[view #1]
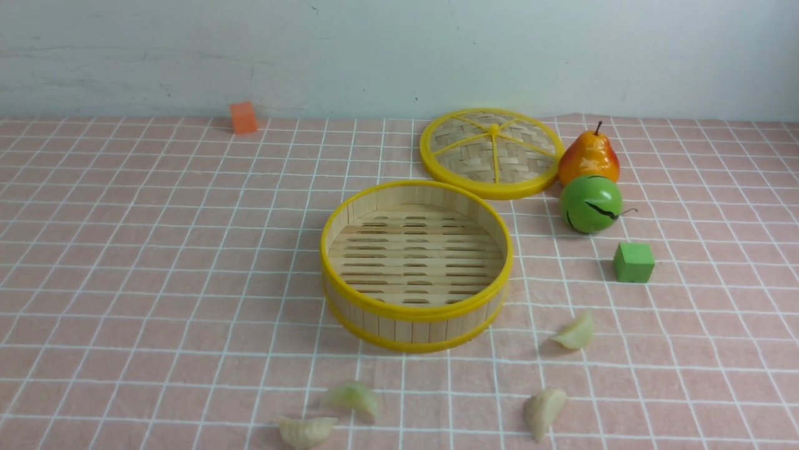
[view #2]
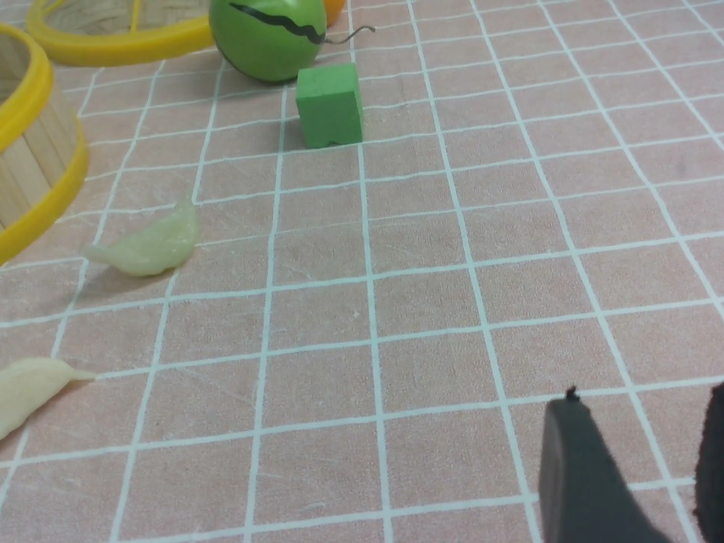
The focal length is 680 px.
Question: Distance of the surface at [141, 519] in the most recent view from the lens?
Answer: 24.7 centimetres.

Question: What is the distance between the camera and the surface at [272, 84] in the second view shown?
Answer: 47.5 centimetres.

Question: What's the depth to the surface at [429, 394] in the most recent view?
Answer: 27.1 centimetres.

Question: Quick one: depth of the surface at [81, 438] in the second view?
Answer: 27.8 centimetres.

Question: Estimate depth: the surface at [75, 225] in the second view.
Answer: 38.4 centimetres.

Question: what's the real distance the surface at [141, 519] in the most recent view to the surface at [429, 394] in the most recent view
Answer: 11.6 centimetres.

